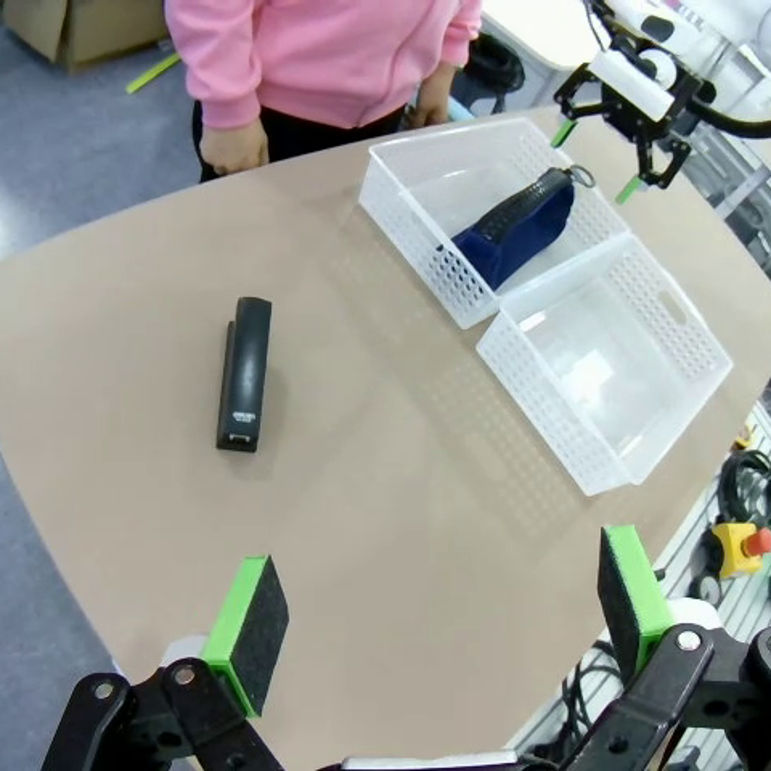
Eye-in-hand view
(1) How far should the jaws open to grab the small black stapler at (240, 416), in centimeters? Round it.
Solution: roughly 3 cm
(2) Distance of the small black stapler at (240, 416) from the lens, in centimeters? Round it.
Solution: The depth is 43 cm.
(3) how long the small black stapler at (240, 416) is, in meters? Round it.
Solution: around 0.12 m
